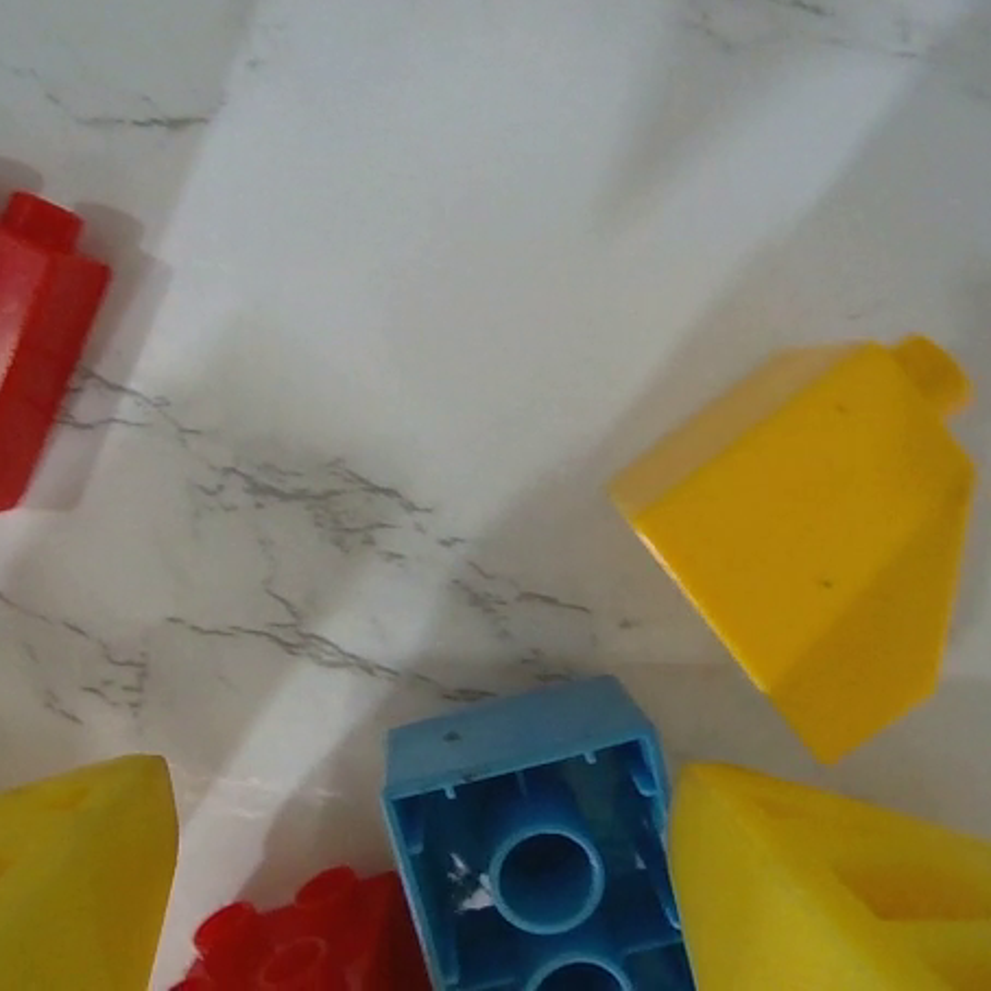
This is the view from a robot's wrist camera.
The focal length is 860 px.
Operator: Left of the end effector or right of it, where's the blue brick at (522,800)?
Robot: right
